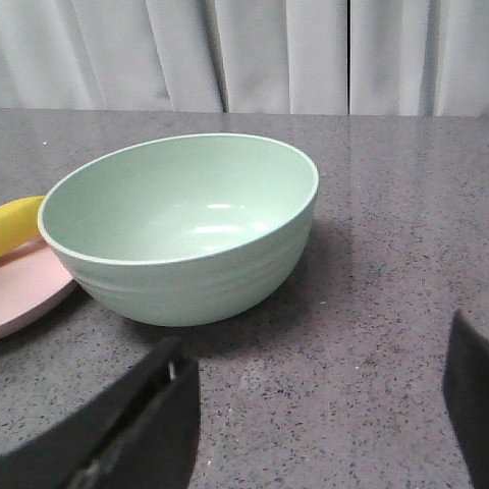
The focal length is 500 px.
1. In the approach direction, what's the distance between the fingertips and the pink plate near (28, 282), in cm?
29.4 cm
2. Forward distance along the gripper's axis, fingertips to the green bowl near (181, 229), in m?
0.334 m
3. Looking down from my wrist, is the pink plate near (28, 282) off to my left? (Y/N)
Y
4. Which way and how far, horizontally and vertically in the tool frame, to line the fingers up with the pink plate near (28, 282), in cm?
left 24.7 cm / down 12.3 cm
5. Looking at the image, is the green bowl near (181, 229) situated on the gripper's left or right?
left
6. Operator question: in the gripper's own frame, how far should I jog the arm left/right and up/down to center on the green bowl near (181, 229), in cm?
left 12.2 cm / down 8.8 cm
